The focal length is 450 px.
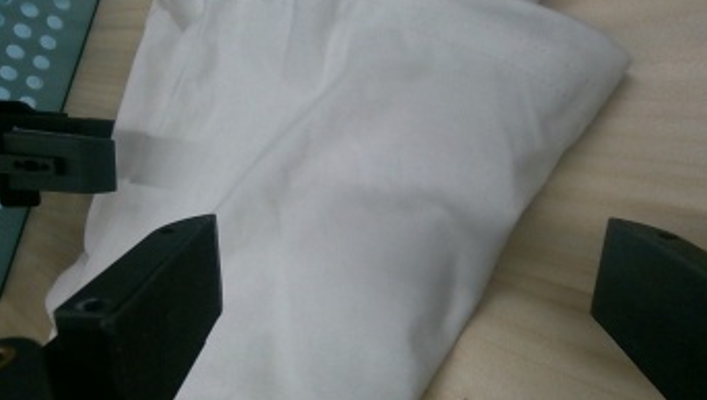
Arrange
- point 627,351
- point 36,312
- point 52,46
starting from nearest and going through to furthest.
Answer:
point 627,351 → point 36,312 → point 52,46

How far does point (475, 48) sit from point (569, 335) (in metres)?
0.084

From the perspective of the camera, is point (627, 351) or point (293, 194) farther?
point (293, 194)

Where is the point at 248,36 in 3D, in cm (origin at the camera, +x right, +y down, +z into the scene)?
(-4.6, -7.2, 19.7)

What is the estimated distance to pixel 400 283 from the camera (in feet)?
0.440

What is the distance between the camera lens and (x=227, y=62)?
204 millimetres

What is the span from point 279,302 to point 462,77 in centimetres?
10.0

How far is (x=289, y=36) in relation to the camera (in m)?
0.176

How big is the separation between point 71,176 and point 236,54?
0.283ft

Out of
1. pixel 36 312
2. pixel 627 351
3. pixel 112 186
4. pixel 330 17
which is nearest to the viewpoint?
pixel 627 351

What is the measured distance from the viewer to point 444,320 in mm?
133

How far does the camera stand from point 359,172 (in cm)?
14.7

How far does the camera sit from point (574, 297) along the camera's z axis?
0.121 meters

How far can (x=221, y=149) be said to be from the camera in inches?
7.78

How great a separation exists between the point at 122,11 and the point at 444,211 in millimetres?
293

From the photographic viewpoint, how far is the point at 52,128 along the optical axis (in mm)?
232

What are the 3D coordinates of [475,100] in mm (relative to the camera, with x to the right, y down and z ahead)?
(34, -28, 125)

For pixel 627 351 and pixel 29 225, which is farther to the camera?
pixel 29 225

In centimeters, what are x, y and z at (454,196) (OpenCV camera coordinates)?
(2.9, -0.1, 12.7)

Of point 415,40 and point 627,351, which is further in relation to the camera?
point 415,40

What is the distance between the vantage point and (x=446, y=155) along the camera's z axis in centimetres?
12.9

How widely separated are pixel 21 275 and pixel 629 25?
384 mm

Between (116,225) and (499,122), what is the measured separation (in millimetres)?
187
